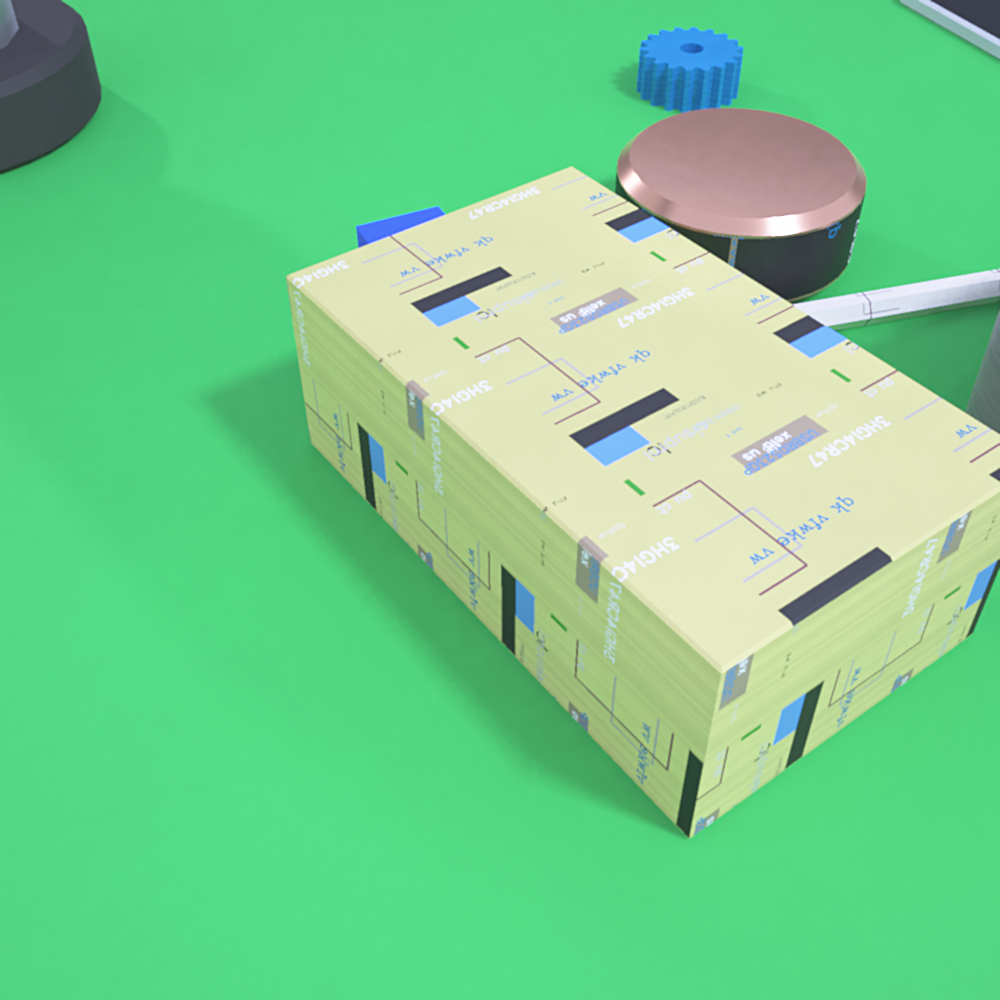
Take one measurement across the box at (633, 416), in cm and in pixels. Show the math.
True span ≈ 17.4 cm
Edges: (442, 216), (894, 689)
Apparent span = √((894 − 442)² + (689 − 216)²) = 654 px
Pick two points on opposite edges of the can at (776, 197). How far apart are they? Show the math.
True span ≈ 8.4 cm
Edges: (656, 122), (853, 245)
Apparent span = √((853 − 656)² + (245 − 122)²) = 232 px
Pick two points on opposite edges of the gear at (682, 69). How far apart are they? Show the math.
True span ≈ 4.3 cm
Edges: (638, 66), (740, 73)
Apparent span = √((740 − 638)² + (73 − 66)²) = 102 px
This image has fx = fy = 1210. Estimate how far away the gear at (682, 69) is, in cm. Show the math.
Depth = focal length × true span / apparent span = 1210 × 4.3 / 102 = 51.0 cm
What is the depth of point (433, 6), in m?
0.598
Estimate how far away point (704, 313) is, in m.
0.306
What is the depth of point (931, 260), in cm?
43.1
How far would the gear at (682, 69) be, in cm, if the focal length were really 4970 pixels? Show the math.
Depth = focal length × true span / apparent span = 4970 × 4.3 / 102 = 209.5 cm
